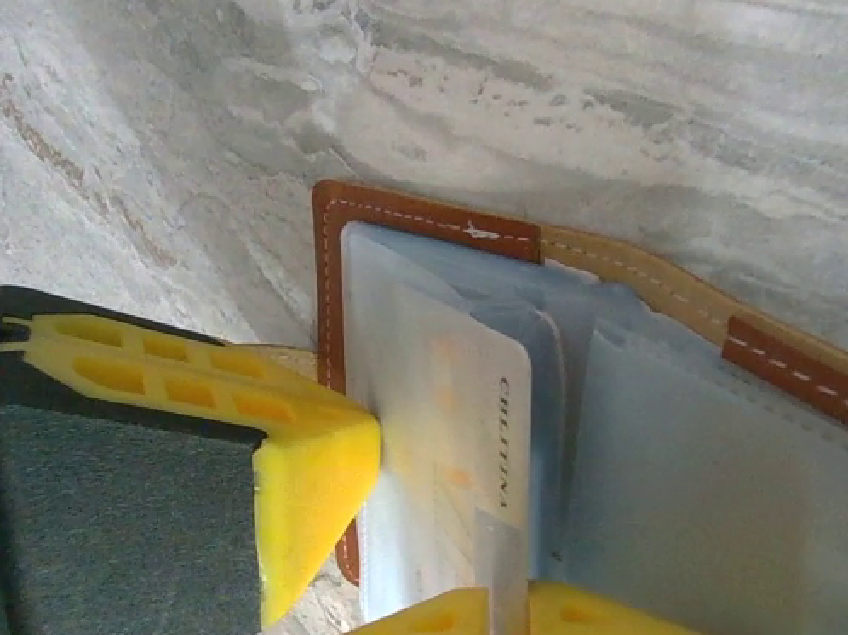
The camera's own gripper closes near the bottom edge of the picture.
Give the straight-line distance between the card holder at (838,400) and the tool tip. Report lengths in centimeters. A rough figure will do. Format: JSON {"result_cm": 5}
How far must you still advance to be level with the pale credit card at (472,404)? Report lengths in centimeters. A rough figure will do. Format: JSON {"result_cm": 2}
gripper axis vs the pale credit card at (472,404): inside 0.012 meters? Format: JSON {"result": false}
